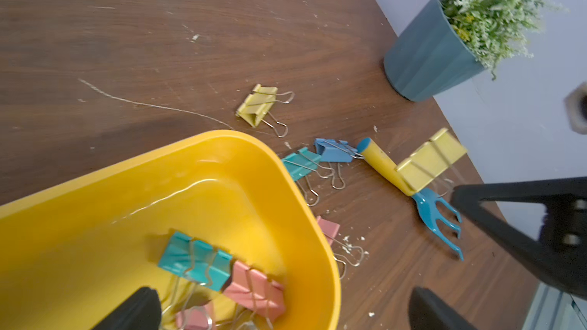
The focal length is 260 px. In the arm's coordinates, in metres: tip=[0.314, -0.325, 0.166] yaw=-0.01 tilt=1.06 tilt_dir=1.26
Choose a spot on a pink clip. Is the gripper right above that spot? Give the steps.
Pink clip: at (330, 227)
Going straight down, the gripper lands at: (195, 296)
Error right in the image ≈ 0.125 m
Error up in the image ≈ 0.060 m
Image right, in the arm's axes = (cos(yaw), sin(yaw)) = (cos(-0.01), sin(-0.01)) = (1.000, -0.010)
Image up, in the arm's axes = (-sin(yaw), cos(yaw)) = (0.010, 1.000)
Move = error right * image right + error up * image up = 0.125 * (1.000, -0.010) + 0.060 * (0.010, 1.000) = (0.126, 0.059) m
New position = tip + move = (0.314, -0.325) + (0.126, 0.059) = (0.440, -0.266) m
Distance to move = sqrt(0.126^2 + 0.059^2) = 0.139 m
Lined up (within 0.02 m)? 0.139 >= 0.02, so no
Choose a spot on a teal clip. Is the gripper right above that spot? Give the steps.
Teal clip: at (191, 259)
Going straight down, the gripper lands at: (195, 296)
Error right in the image ≈ -0.011 m
Error up in the image ≈ 0.023 m
Image right, in the arm's axes = (cos(yaw), sin(yaw)) = (cos(-0.01), sin(-0.01)) = (1.000, -0.010)
Image up, in the arm's axes = (-sin(yaw), cos(yaw)) = (0.010, 1.000)
Move = error right * image right + error up * image up = -0.011 * (1.000, -0.010) + 0.023 * (0.010, 1.000) = (-0.011, 0.023) m
New position = tip + move = (0.314, -0.325) + (-0.011, 0.023) = (0.303, -0.302) m
Distance to move = sqrt((-0.011)^2 + 0.023^2) = 0.025 m
Lined up (within 0.02 m)? 0.025 >= 0.02, so no
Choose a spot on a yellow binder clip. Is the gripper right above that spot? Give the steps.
Yellow binder clip: at (253, 110)
Going straight down, the gripper lands at: (195, 296)
Error right in the image ≈ 0.032 m
Error up in the image ≈ 0.170 m
Image right, in the arm's axes = (cos(yaw), sin(yaw)) = (cos(-0.01), sin(-0.01)) = (1.000, -0.010)
Image up, in the arm's axes = (-sin(yaw), cos(yaw)) = (0.010, 1.000)
Move = error right * image right + error up * image up = 0.032 * (1.000, -0.010) + 0.170 * (0.010, 1.000) = (0.034, 0.170) m
New position = tip + move = (0.314, -0.325) + (0.034, 0.170) = (0.348, -0.155) m
Distance to move = sqrt(0.034^2 + 0.170^2) = 0.173 m
Lined up (within 0.02 m)? 0.173 >= 0.02, so no
